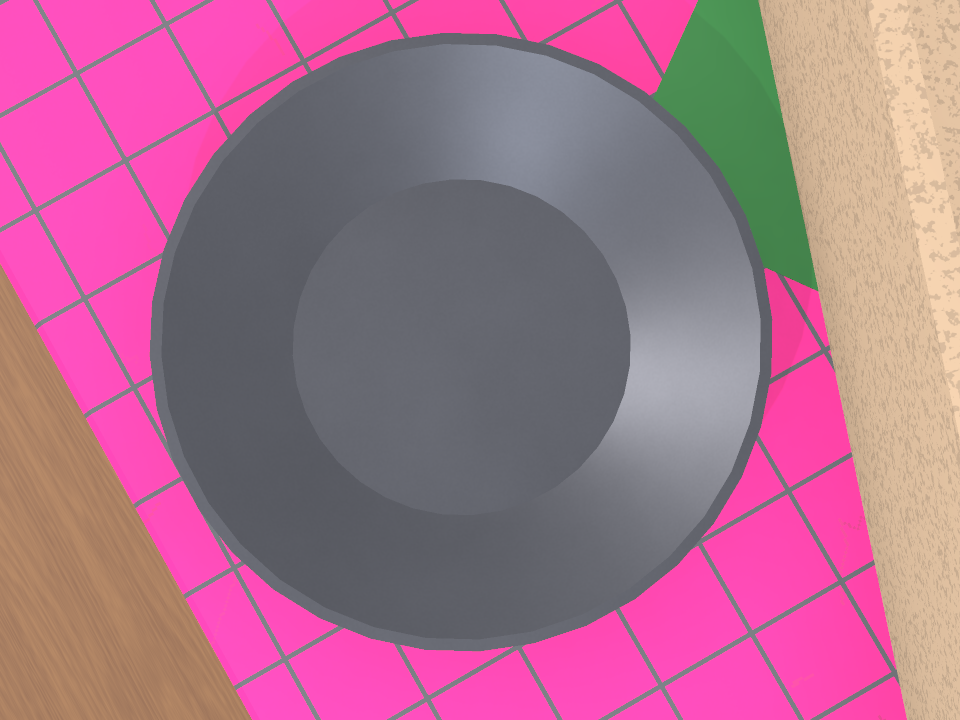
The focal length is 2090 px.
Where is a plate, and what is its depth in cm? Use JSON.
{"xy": [461, 342], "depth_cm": 55.4}
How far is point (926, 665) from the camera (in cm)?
51.1
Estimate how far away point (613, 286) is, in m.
0.556
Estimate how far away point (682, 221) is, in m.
0.545
